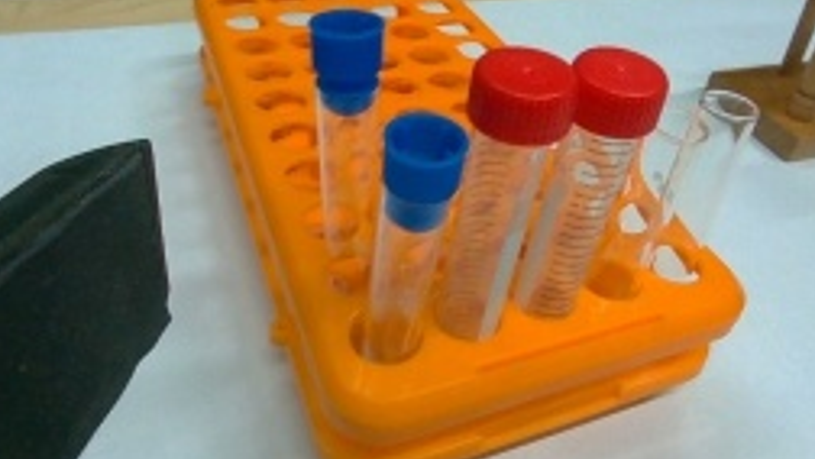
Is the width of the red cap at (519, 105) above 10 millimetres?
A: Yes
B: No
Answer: A
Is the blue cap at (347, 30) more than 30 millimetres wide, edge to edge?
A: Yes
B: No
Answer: B
